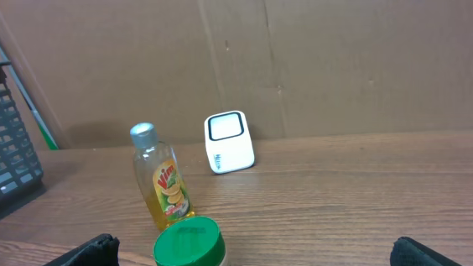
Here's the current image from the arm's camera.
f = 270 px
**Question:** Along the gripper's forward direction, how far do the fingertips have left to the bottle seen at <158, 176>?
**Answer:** The bottle seen at <158, 176>: 9.7 in.

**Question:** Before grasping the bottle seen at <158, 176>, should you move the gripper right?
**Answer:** no

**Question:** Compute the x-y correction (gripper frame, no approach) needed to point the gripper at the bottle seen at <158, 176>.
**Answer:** It's 5.5 in left and 4.5 in down.

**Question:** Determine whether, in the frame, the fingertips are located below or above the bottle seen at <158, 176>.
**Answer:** In the frame, the fingertips are below the bottle seen at <158, 176>.

